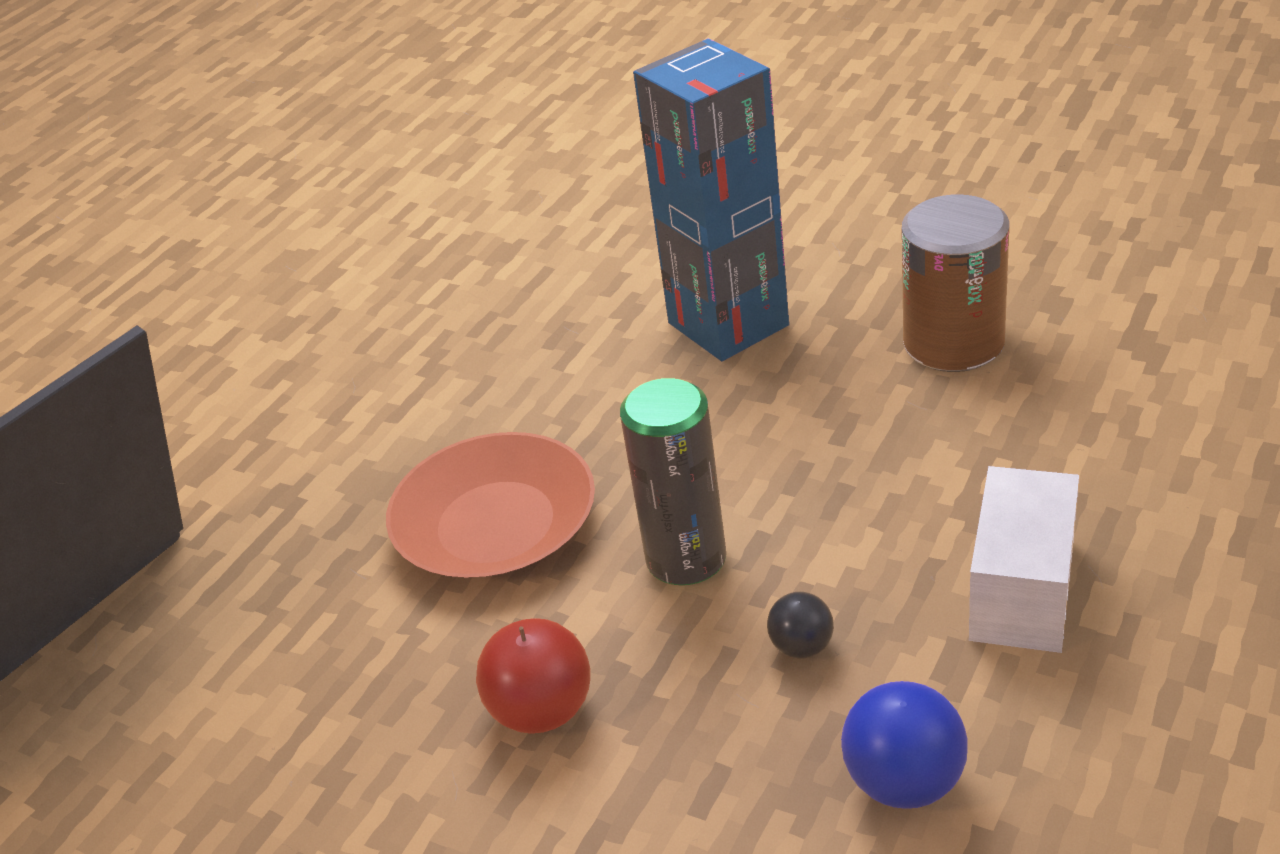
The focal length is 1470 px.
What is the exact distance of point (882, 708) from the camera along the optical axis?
770 millimetres

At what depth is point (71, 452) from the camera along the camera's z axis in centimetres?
88.5

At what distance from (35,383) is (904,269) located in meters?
0.711

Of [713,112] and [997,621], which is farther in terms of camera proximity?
[713,112]

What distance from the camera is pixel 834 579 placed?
0.933 meters

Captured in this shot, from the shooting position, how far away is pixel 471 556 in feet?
3.232

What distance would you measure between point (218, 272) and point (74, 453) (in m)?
0.452

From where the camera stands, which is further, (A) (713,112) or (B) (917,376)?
(B) (917,376)

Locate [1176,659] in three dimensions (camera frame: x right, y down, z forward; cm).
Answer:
(31.0, 13.4, 85.1)

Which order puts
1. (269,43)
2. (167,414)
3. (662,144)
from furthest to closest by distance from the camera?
(269,43) > (167,414) > (662,144)

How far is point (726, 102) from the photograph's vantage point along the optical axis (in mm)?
997

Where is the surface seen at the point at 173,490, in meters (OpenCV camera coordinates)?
(-0.317, 0.043, 1.001)

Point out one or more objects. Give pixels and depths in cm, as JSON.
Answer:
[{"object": "block", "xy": [1023, 559], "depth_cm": 84.6}, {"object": "plate", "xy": [490, 504], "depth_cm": 102.3}]

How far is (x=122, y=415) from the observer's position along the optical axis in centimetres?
90.7

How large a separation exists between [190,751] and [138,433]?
20.1 cm

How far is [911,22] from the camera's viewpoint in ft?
4.980

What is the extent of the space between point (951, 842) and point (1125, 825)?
9.1cm

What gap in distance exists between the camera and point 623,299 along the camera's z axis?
120.0 cm
